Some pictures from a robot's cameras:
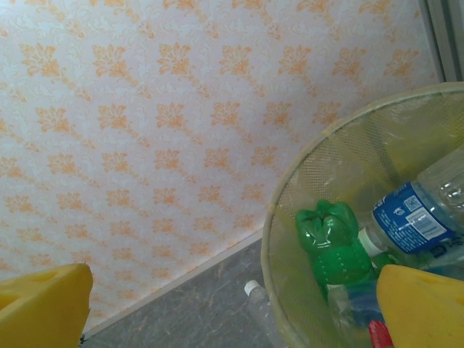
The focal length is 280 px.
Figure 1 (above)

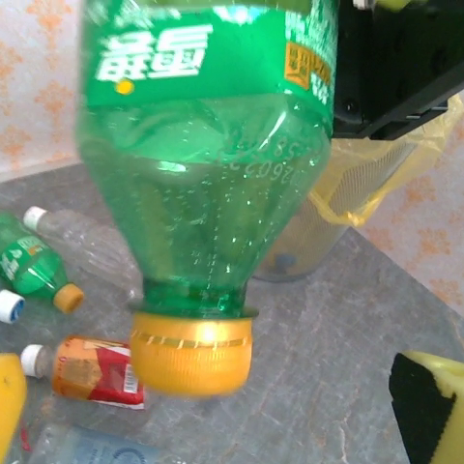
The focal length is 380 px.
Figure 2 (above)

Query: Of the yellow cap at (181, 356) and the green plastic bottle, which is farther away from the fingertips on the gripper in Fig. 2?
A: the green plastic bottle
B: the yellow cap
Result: A
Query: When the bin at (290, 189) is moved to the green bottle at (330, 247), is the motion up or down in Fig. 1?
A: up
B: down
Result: B
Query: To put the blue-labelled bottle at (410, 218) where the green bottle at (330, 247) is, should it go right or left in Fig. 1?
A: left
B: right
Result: A
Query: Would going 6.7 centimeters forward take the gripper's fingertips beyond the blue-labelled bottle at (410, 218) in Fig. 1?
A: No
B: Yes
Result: A
